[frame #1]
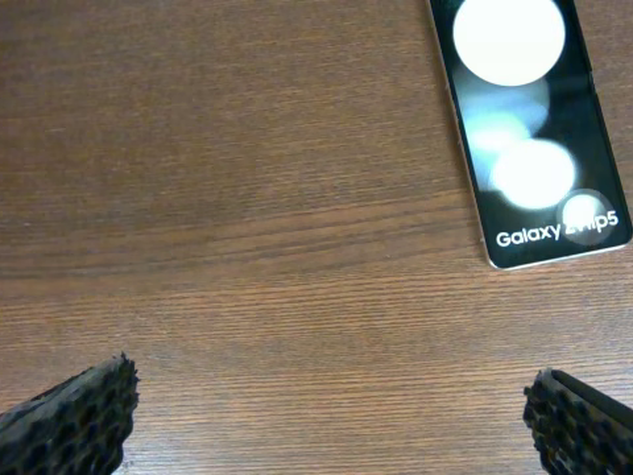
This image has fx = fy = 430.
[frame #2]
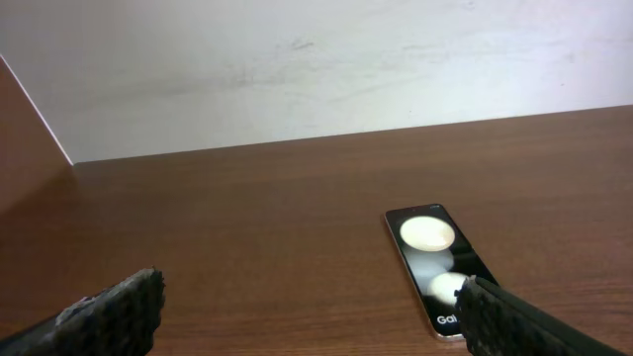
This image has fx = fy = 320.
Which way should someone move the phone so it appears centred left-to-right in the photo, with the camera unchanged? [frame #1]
Left.

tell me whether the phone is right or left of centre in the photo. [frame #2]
Right.

